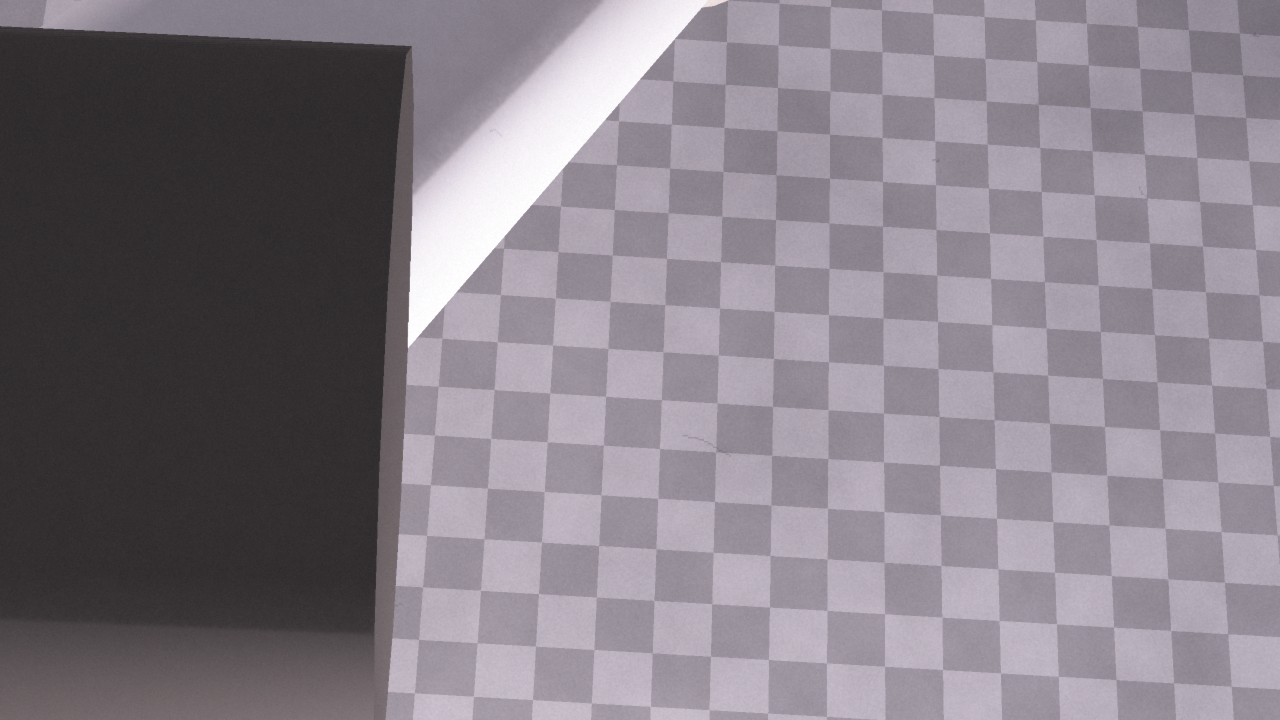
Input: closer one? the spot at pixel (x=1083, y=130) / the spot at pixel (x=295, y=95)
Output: the spot at pixel (x=295, y=95)
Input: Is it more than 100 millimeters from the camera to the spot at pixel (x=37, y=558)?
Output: yes
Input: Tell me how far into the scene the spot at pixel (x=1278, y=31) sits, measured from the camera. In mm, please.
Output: approx. 1004 millimeters
